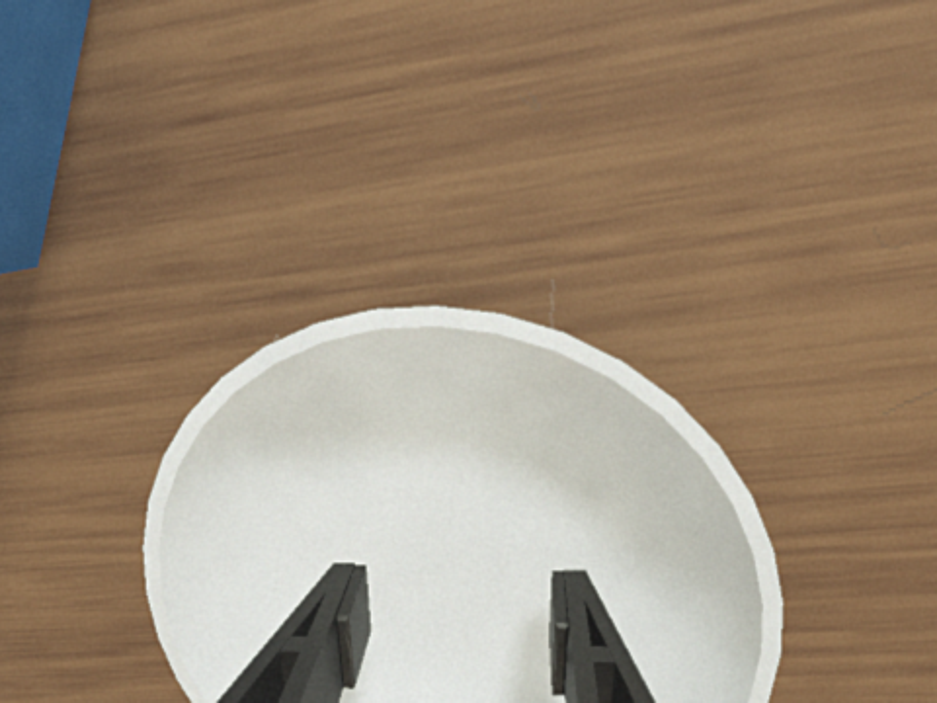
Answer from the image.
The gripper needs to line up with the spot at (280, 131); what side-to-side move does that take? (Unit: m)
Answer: left 0.034
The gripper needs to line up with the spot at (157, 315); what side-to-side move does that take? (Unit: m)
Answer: left 0.064
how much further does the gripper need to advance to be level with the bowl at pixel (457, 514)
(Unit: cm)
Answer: 1.5
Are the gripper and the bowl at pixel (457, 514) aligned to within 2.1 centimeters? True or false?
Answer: True
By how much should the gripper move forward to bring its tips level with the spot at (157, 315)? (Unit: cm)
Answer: 2.8
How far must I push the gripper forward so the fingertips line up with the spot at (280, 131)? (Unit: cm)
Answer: 2.7
